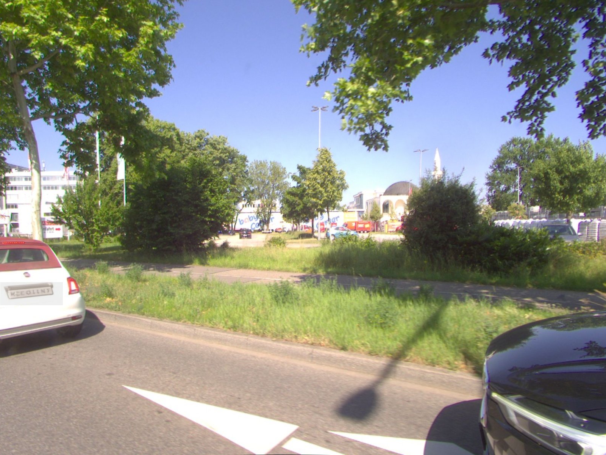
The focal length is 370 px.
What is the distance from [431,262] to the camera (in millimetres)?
12943

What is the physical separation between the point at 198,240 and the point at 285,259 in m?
5.70

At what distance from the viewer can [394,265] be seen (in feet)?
43.9

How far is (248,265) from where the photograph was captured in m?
15.0

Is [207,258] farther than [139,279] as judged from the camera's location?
Yes

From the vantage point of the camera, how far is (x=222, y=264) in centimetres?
1589

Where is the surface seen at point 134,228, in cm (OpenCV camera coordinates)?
(-926, 4, 1992)

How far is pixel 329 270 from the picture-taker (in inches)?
531

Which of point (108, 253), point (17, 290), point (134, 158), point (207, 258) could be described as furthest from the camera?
point (108, 253)

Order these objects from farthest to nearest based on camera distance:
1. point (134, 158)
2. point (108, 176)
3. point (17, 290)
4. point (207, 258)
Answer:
1. point (108, 176)
2. point (207, 258)
3. point (134, 158)
4. point (17, 290)

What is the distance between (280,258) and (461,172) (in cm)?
766

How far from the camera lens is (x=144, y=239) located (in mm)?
18660

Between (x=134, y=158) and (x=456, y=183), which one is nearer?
(x=456, y=183)

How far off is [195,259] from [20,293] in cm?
1228

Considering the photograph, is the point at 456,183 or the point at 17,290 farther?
the point at 456,183

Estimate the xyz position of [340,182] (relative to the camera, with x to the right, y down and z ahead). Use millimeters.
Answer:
(2340, -2728, 23658)

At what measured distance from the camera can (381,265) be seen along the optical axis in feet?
40.4

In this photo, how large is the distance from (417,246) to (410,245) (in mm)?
1153

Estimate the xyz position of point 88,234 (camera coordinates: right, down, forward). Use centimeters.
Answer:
(-1448, 45, 2434)

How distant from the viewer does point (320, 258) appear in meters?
14.8

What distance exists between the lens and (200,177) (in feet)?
62.5

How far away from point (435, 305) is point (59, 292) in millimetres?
6337

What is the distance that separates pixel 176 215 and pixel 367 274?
10904 mm
